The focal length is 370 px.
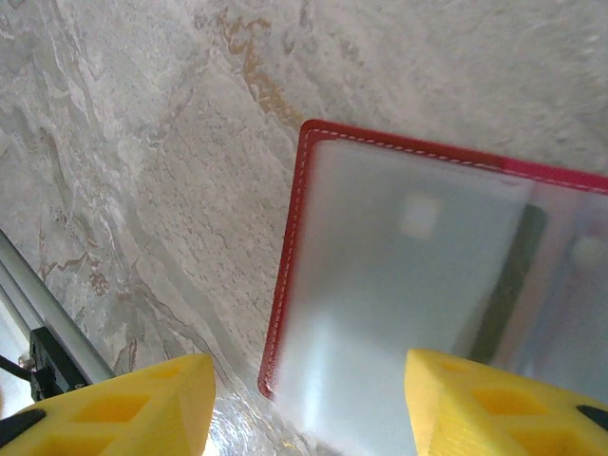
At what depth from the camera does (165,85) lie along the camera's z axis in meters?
0.164

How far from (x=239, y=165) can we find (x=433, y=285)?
0.083 metres

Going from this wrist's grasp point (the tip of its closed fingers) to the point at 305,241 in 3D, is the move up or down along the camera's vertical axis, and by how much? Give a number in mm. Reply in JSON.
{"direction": "up", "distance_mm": 31}

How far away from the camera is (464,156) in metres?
0.095

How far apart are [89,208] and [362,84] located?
193 mm

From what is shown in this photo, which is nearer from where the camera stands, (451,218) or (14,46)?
(451,218)

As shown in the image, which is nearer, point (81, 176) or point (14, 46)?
point (81, 176)

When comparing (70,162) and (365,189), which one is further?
(70,162)

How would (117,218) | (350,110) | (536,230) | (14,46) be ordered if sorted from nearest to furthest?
(536,230), (350,110), (117,218), (14,46)

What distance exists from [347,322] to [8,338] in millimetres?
384

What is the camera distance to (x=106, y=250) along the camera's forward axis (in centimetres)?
22.1

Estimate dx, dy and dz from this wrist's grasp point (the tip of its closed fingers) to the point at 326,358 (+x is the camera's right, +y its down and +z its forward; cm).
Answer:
(0.6, 1.1, 3.9)

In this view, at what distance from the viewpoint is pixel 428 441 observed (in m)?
0.078

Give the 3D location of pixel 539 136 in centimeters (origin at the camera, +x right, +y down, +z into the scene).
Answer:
(5.4, -2.1, 8.5)

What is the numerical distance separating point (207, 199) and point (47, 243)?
198 millimetres

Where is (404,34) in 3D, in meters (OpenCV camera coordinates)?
(0.027, -0.052, 0.099)

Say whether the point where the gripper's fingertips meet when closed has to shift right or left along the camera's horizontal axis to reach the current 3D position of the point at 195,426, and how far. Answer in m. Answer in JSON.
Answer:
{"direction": "left", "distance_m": 0.025}

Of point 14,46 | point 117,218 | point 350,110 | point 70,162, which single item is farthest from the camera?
point 14,46

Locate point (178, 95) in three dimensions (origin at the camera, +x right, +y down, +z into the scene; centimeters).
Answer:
(-5.5, -5.8, 16.0)

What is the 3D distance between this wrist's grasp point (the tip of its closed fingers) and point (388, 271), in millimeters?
38

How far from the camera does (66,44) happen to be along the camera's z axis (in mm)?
214

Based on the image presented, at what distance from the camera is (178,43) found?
15.5cm

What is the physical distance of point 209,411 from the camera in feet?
0.303

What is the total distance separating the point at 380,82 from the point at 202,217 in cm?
9.5

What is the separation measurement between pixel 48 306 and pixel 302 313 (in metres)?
0.259

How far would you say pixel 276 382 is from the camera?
0.490 feet

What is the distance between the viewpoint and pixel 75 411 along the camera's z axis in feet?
0.213
